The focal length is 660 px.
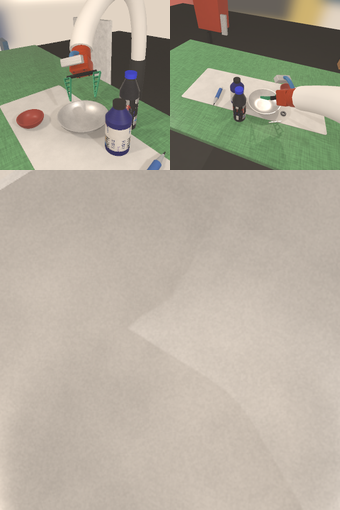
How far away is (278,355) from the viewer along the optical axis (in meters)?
0.17

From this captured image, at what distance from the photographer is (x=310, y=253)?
0.17 metres

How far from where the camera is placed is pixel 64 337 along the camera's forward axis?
18.8 cm

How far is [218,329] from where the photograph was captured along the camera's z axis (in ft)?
0.59

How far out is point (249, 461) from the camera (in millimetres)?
167

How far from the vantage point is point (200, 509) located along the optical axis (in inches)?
6.51

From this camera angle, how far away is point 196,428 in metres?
0.17
